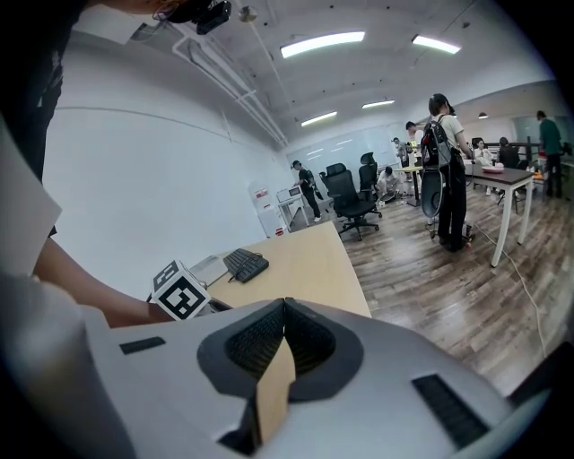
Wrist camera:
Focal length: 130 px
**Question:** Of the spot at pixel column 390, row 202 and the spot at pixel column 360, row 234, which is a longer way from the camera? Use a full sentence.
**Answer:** Ranking the spot at pixel column 390, row 202 and the spot at pixel column 360, row 234 by depth, the farther comes out as the spot at pixel column 390, row 202.

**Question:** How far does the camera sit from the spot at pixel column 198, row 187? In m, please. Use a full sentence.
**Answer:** Along the camera's viewing axis, the spot at pixel column 198, row 187 is 1.097 m out.

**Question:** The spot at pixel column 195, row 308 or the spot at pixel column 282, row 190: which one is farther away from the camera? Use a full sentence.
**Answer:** Depth comparison of the spot at pixel column 195, row 308 and the spot at pixel column 282, row 190: the farther is the spot at pixel column 282, row 190.

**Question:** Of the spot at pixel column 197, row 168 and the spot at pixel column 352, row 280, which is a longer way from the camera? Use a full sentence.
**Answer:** Of the spot at pixel column 197, row 168 and the spot at pixel column 352, row 280, the one with the larger depth is the spot at pixel column 197, row 168.

